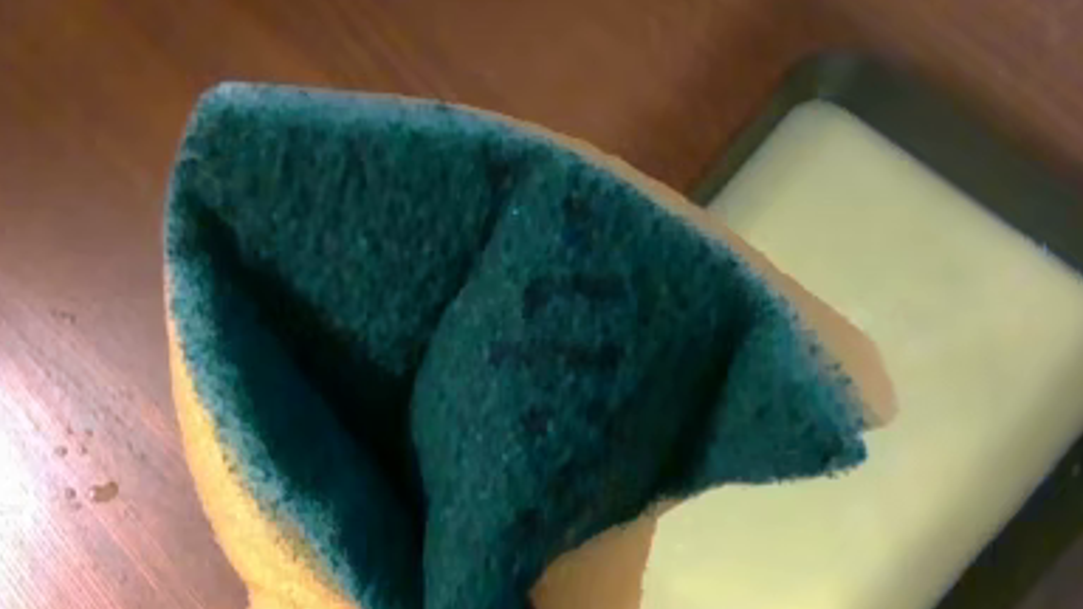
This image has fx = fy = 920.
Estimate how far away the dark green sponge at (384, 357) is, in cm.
8.7
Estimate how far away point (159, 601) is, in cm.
41.6
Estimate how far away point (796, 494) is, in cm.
37.8
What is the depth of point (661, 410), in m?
0.087
